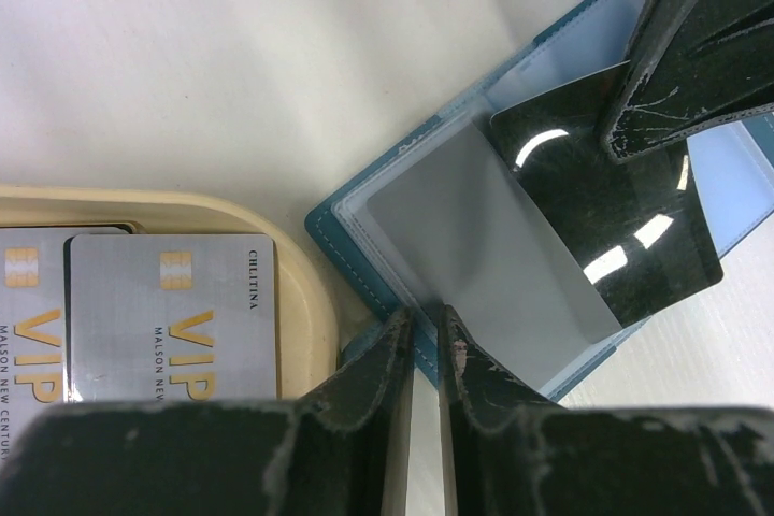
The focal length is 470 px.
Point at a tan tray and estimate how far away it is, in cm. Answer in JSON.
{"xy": [168, 212], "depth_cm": 11.9}
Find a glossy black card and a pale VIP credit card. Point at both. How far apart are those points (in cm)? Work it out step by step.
Glossy black card: pixel (621, 210), depth ≈ 15.1 cm
Pale VIP credit card: pixel (171, 292), depth ≈ 13.1 cm
Gap across the image ≈ 13.8 cm
Depth gap = 15.1 - 13.1 = 2.0 cm
Straight-line distance = sqrt(gap across the image^2 + depth gap^2) = sqrt(13.8^2 + 2.0^2) = 13.9 cm
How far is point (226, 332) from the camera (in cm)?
13.5
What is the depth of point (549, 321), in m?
0.152
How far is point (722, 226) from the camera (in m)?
0.166
